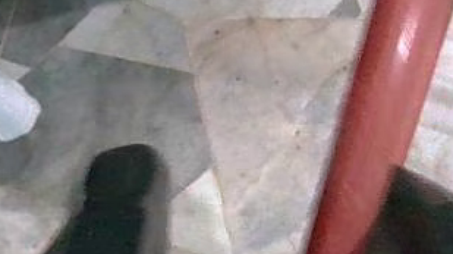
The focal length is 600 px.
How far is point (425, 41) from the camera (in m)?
0.084
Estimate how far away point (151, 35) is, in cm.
111.0
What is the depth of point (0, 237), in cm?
106.4
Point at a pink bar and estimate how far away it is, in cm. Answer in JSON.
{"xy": [389, 88], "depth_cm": 8.3}
